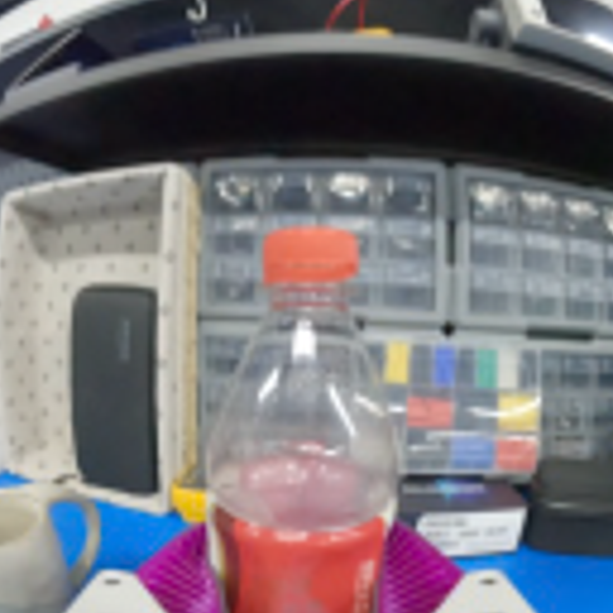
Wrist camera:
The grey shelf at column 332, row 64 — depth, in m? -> 0.339 metres.
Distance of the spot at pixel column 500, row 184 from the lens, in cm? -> 42.4 centimetres.
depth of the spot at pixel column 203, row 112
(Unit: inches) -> 17.7 inches.
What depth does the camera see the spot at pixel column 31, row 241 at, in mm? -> 447 millimetres.
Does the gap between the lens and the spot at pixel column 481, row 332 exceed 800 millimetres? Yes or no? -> No.
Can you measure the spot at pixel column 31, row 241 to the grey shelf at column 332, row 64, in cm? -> 41.2 centimetres.
